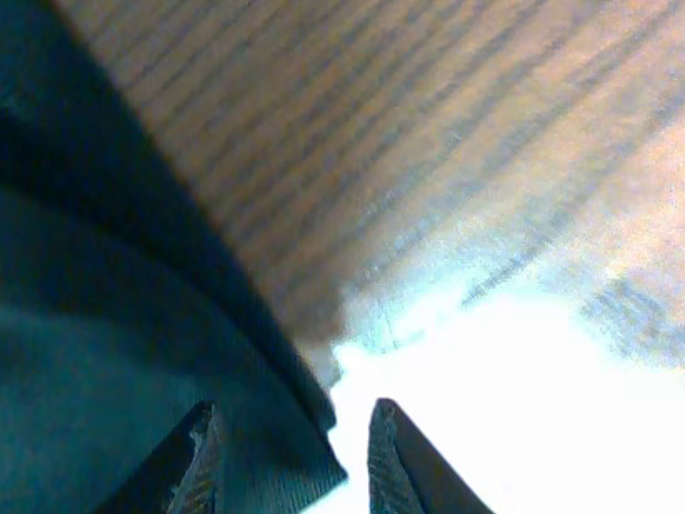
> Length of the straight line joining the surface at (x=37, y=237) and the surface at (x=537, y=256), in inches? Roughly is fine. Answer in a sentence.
The distance separating the surface at (x=37, y=237) and the surface at (x=537, y=256) is roughly 4 inches.
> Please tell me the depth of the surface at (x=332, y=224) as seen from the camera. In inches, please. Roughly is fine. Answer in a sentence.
The estimated depth of the surface at (x=332, y=224) from the camera is 4 inches.
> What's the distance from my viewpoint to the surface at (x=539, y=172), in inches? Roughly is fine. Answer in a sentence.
The estimated depth of the surface at (x=539, y=172) from the camera is 4 inches.
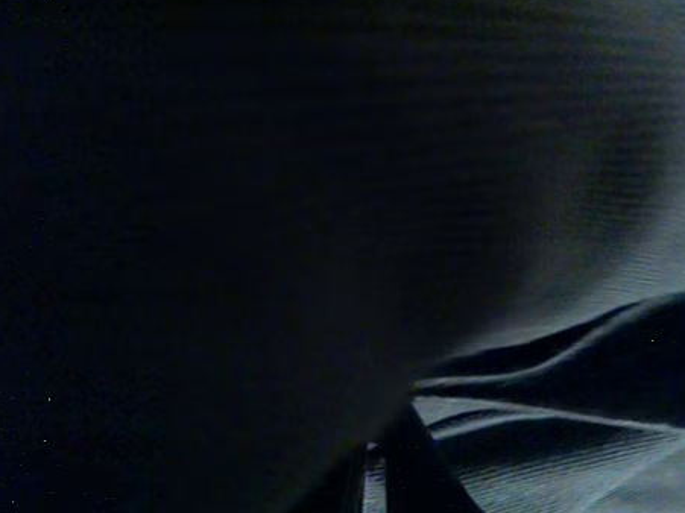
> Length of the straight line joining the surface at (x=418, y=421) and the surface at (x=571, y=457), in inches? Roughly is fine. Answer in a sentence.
The distance separating the surface at (x=418, y=421) and the surface at (x=571, y=457) is roughly 3 inches.
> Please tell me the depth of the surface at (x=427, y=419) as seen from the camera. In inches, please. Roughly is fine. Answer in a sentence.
The estimated depth of the surface at (x=427, y=419) from the camera is 4 inches.
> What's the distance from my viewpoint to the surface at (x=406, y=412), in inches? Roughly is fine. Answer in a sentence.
The estimated depth of the surface at (x=406, y=412) from the camera is 3 inches.
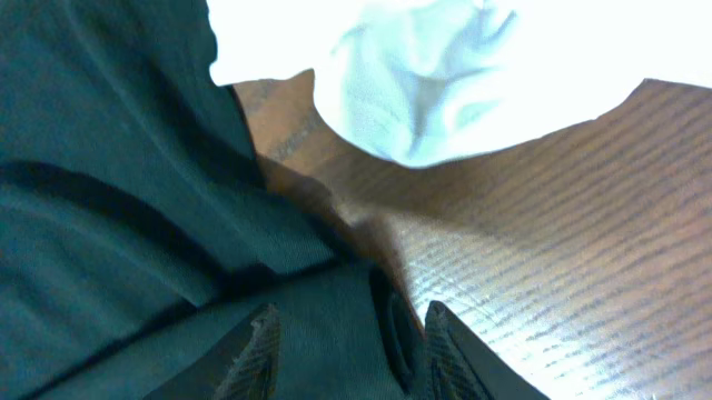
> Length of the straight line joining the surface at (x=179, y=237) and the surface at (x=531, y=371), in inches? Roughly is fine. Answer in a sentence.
The distance separating the surface at (x=179, y=237) and the surface at (x=531, y=371) is roughly 6 inches.
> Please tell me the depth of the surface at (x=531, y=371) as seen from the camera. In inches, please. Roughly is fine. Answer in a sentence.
The estimated depth of the surface at (x=531, y=371) from the camera is 5 inches.
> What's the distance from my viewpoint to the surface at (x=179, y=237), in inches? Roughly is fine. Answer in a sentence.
The estimated depth of the surface at (x=179, y=237) from the camera is 7 inches.
